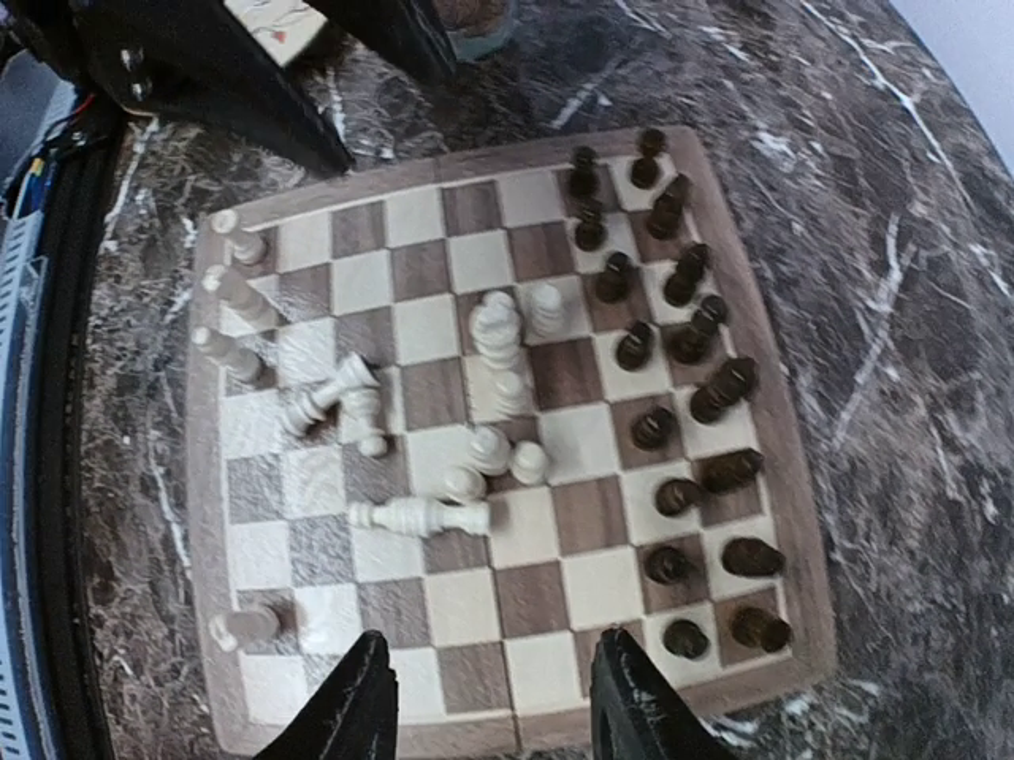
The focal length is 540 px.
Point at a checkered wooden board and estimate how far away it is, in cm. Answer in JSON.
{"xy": [377, 268], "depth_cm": 25.5}
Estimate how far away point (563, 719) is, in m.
0.19
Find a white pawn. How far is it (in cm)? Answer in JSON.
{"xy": [487, 444], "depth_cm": 21.5}
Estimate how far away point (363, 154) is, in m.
0.31
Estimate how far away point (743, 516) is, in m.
0.21
